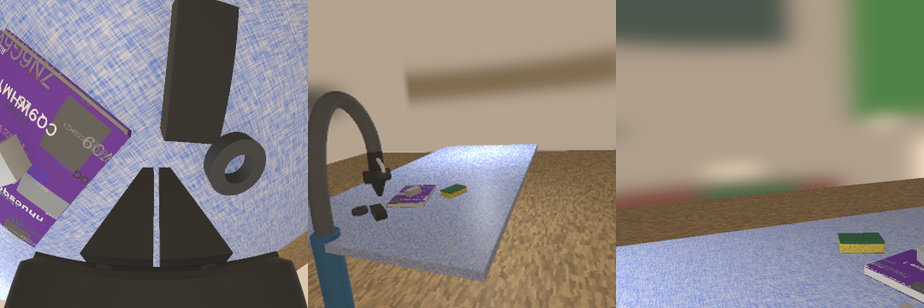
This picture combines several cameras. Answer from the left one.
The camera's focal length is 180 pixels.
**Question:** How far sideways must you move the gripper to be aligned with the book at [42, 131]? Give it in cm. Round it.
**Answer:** Left 9 centimetres

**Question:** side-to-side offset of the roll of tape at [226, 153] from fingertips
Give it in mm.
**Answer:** Right 61 millimetres

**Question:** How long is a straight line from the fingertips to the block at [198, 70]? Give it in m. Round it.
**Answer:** 0.07 metres

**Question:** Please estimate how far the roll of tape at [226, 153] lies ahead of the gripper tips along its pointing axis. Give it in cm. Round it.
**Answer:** 4 centimetres

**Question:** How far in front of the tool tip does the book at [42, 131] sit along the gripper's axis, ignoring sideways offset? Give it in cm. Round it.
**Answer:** 3 centimetres

